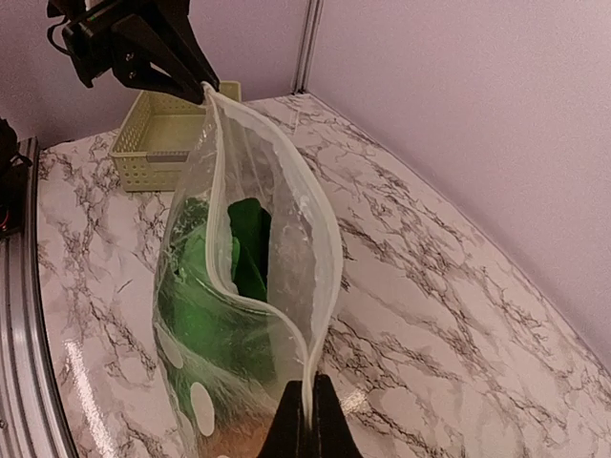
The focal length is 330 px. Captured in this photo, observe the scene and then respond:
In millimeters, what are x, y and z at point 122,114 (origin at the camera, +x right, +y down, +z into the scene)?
(-420, -269, 684)

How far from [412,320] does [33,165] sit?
0.736 m

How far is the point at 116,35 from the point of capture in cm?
16.4

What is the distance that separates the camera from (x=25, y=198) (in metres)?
0.443

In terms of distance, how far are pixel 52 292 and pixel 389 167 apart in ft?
2.104

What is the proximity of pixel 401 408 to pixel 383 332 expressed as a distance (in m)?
0.102

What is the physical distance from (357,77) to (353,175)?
29.5cm

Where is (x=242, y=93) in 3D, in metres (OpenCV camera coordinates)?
(-0.152, -0.368, 0.861)

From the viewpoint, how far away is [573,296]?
441 mm

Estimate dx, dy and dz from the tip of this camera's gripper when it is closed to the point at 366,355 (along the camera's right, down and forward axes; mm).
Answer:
(81, 103, 276)

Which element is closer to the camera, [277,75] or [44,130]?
[44,130]

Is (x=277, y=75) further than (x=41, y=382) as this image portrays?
Yes

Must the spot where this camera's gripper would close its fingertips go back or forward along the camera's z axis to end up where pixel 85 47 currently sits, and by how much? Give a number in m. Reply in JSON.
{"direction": "forward", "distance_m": 0.070}

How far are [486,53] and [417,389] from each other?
1.814 feet

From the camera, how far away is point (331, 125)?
75.2 centimetres

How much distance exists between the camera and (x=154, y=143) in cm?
59.8

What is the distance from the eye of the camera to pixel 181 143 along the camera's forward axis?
60.9 centimetres

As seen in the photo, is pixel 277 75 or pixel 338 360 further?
pixel 277 75

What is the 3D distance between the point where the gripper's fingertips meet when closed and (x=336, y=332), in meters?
0.307

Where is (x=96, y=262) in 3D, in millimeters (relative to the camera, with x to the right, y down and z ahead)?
(-275, 50, 393)

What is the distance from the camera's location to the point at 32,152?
0.534m

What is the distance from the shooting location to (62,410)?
25.3 cm

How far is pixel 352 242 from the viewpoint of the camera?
0.496m

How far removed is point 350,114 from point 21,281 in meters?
0.785

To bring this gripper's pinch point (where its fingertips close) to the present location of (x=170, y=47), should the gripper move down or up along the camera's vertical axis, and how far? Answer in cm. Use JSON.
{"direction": "up", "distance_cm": 17.3}

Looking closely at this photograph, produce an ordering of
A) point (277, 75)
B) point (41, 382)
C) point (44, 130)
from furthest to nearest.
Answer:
point (277, 75) > point (44, 130) > point (41, 382)

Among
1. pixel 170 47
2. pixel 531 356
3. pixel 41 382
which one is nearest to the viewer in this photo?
pixel 170 47
